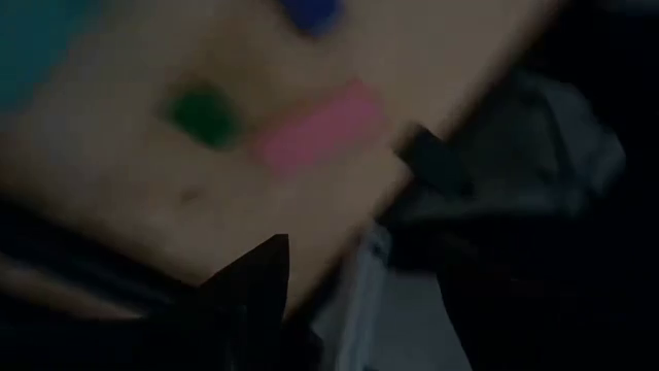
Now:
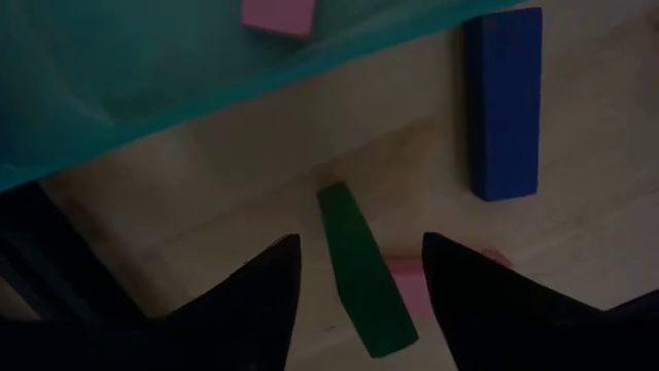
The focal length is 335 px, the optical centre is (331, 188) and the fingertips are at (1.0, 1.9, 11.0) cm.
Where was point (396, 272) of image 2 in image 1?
[280, 128]
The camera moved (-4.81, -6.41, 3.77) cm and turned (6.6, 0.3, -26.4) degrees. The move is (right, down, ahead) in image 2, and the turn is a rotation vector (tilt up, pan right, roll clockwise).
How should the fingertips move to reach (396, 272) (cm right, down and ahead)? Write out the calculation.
In image 1: (280, 128)
Lens distortion: small
Without the rotation = (280, 128) rotated by (-6.6, -0.3, 26.4) degrees = (302, 149)
Shift in y = 149 - 272 = -123 px
Pixels from centre = 149 - 188 = -39 px
Depth = (focal length * move down - pixels from centre * move ahead) / shift = (335 * (-6.41) - (-39) * 3.77) / (-123) = (-2147.35 - (-147.03)) / (-123) = -2000.32 / (-123) = 16.3 cm
Right of the camera = (x - centre x) * depth / focal length = (396 - 331) * 16.3 / 335 = 3.2 cm
Down from the camera = (y - centre y) * depth / focal length = (272 - 188) * 16.3 / 335 = 4.1 cm
Offset = (right, down, depth) - fingertips = (3.2, 4.1, 16.3) - (1.0, 1.9, 11.0) = (2.2, 2.2, 5.3) cm
Is that point where the fingertips would close? no
